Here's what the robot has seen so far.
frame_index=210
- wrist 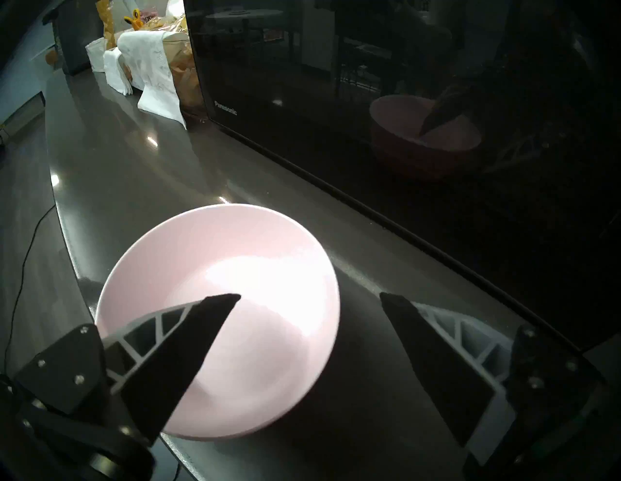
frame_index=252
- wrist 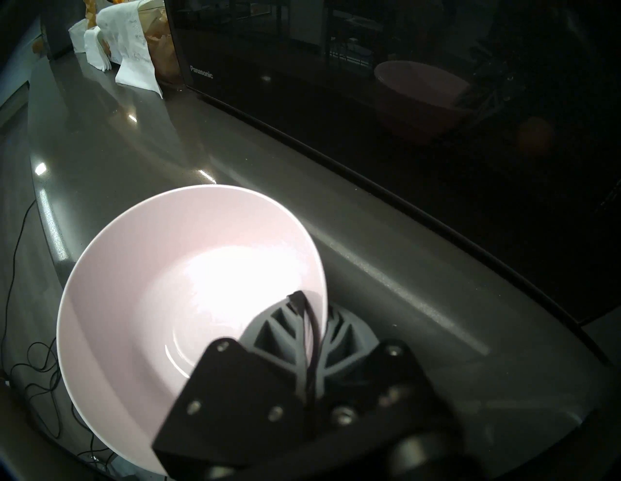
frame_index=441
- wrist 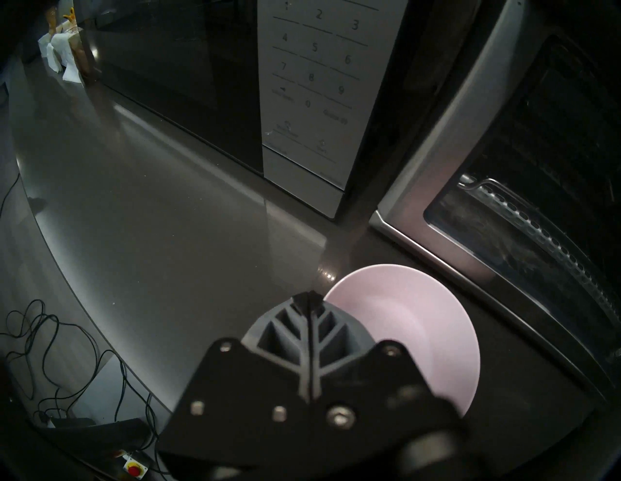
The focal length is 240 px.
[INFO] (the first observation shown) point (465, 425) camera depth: 2 inches
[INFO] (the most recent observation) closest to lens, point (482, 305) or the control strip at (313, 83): the control strip at (313, 83)
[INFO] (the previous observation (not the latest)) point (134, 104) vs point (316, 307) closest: point (316, 307)
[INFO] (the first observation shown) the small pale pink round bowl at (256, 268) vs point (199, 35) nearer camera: the small pale pink round bowl at (256, 268)
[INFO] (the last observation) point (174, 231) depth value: 9 inches
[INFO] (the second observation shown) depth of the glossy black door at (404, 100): 5 inches
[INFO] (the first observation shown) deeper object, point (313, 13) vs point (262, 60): point (262, 60)
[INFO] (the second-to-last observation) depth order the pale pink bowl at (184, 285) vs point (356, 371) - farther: the pale pink bowl at (184, 285)
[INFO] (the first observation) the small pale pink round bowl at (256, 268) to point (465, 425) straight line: 5 inches
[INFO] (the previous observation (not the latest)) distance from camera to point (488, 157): 4 inches
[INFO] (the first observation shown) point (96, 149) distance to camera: 10 inches
